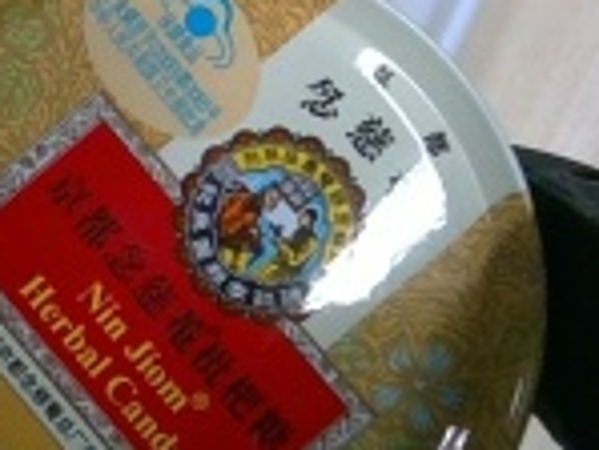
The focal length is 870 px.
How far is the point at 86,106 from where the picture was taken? About 73 mm.
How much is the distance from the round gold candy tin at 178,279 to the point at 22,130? About 19 mm.
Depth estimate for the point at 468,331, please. About 82 mm.
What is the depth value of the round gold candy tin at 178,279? About 75 mm.
